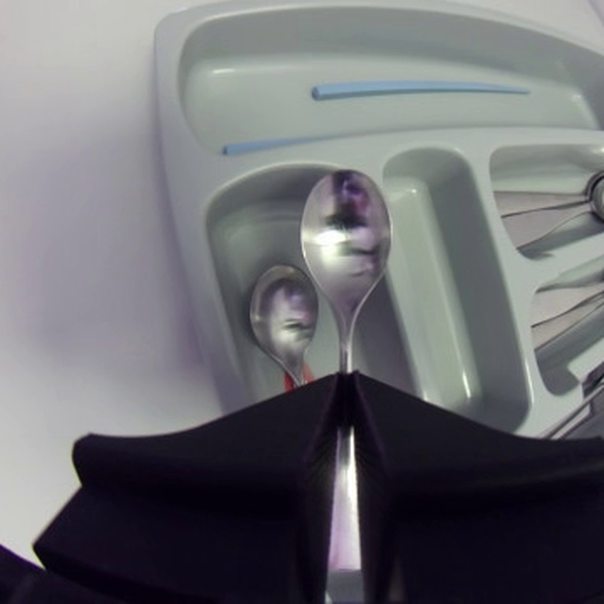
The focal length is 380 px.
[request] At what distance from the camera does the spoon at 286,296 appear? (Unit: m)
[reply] 0.142
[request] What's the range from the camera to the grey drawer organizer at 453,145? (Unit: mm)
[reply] 147
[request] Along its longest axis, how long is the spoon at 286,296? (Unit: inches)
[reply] 1.4
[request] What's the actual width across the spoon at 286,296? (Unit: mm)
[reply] 25
